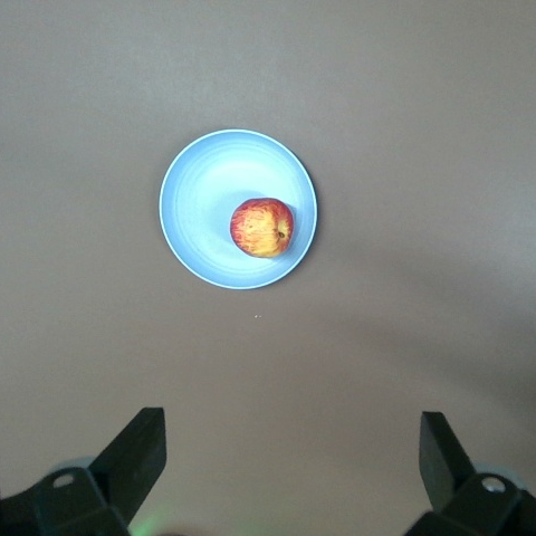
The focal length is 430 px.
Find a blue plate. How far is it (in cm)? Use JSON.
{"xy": [226, 168], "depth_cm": 54.9}
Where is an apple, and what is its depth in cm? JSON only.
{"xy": [261, 223], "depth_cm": 49.5}
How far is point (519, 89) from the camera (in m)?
0.525
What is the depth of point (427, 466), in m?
0.141
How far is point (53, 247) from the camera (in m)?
0.586
